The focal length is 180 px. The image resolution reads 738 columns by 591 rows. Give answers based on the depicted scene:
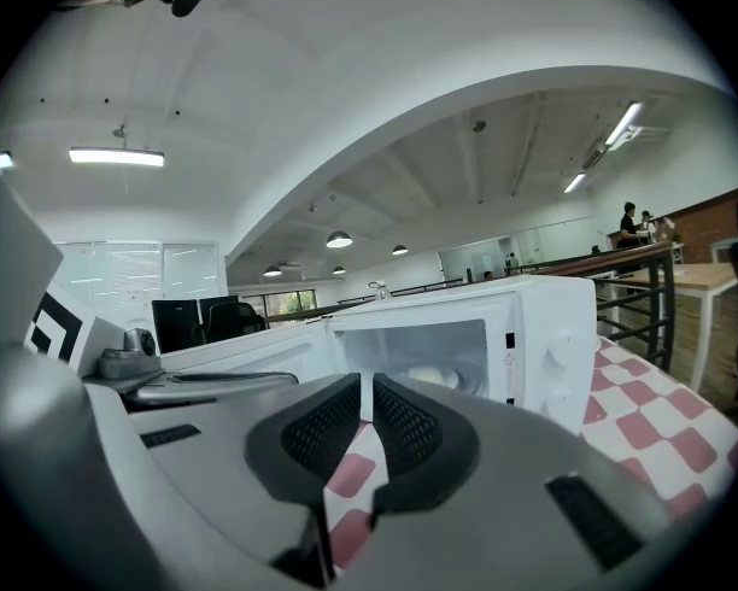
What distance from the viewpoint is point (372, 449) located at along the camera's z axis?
11.17 inches

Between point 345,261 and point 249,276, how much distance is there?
119.18 inches

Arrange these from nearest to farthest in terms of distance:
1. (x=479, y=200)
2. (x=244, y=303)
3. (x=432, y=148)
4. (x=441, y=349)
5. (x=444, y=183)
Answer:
1. (x=441, y=349)
2. (x=244, y=303)
3. (x=432, y=148)
4. (x=444, y=183)
5. (x=479, y=200)

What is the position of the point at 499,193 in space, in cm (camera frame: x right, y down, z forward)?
(354.2, -270.5, 387.6)

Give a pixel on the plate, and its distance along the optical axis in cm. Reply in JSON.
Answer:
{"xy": [437, 376], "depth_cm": 36.5}

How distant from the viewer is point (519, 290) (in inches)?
7.44

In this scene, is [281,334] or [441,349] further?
[441,349]

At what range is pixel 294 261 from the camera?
527.5 cm

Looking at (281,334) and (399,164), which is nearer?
(281,334)

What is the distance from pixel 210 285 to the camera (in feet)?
8.01

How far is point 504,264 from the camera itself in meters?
4.21

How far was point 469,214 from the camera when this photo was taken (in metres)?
4.37

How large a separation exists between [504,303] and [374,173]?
12.377ft

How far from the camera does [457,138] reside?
224.5cm

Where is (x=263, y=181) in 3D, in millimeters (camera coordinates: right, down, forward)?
(-1335, -1429, 1864)

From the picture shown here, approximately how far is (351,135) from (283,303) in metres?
4.87

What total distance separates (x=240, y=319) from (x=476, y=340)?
1302 mm

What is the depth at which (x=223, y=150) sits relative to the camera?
186.2 centimetres
